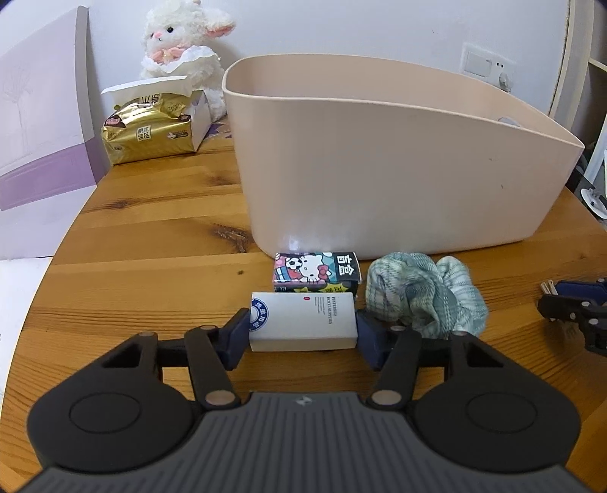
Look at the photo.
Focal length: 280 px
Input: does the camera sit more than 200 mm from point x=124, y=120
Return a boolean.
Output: true
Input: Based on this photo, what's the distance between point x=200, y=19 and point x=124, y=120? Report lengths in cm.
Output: Estimated: 20.3 cm.
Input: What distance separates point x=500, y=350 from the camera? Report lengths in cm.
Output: Depth: 14.8 cm.
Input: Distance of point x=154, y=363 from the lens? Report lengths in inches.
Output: Somewhere near 2.9 in.
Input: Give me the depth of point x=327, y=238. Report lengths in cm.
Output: Approximately 16.9 cm.
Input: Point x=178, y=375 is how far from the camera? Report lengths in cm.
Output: I'd say 13.8 cm.
